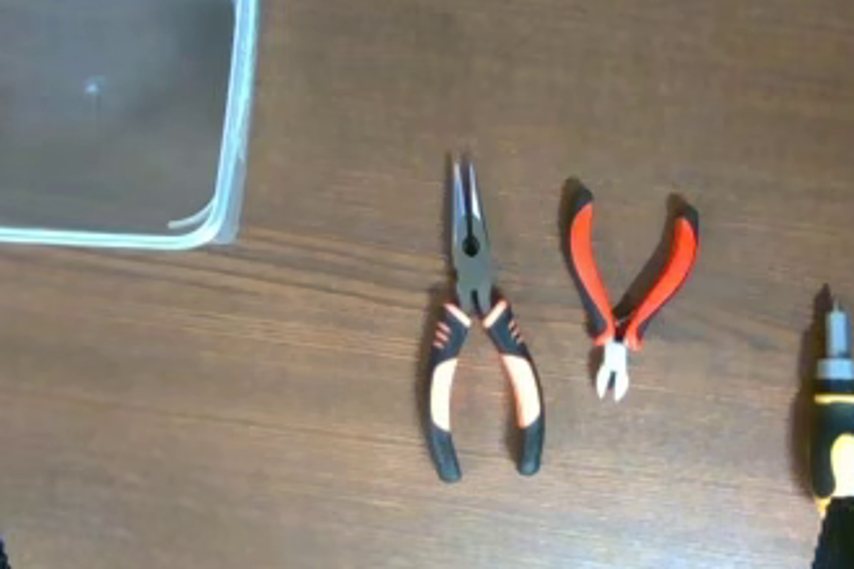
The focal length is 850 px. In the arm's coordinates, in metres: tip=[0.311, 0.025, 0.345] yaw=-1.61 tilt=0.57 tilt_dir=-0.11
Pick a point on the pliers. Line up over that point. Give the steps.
Pliers: pixel (481, 300)
Spot straight below the gripper: (380, 387)
Gap right in the picture ≈ 0.052 m
Gap up in the picture ≈ 0.046 m
Picture right, in the arm's axes = (cos(yaw), sin(yaw)) = (cos(-1.61), sin(-1.61)) = (-0.039, -0.999)
Picture up, in the arm's axes = (-sin(yaw), cos(yaw)) = (0.999, -0.039)
Move = gap right · picture right + gap up · picture up = 0.052 · (-0.039, -0.999) + 0.046 · (0.999, -0.039) = (0.044, -0.054) m
New position = tip + move = (0.311, 0.025) + (0.044, -0.054) = (0.355, -0.029) m
Length of the move = √(0.044² + (-0.054)²) = 0.070 m
Lined up before moving (within 0.02 m)? 0.070 ≥ 0.02, so no
